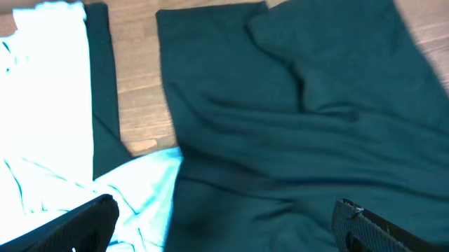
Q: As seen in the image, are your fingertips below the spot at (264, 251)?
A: No
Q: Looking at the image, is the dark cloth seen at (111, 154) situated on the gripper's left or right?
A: Left
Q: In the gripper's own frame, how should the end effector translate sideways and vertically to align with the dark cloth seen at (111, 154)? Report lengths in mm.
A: 180mm left, then 125mm down
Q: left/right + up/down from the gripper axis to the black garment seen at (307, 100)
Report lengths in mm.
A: 132mm right, then 50mm down
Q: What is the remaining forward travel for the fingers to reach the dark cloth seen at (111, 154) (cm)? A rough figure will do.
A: 23cm
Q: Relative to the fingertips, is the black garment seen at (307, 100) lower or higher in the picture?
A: Higher
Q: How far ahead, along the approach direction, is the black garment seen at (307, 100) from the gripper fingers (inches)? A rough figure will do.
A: 11in
